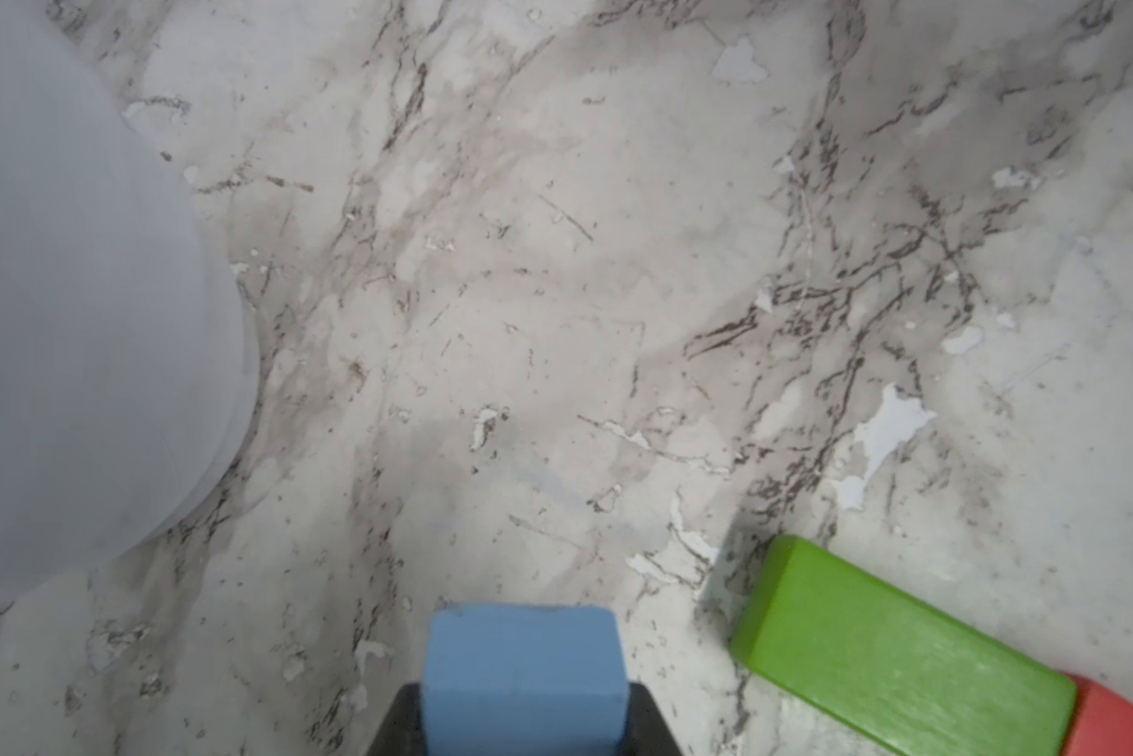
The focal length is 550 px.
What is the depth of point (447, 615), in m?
0.09
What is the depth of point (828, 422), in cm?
14.6
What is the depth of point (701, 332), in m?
0.15
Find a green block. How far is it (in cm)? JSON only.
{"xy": [965, 707], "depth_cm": 11.6}
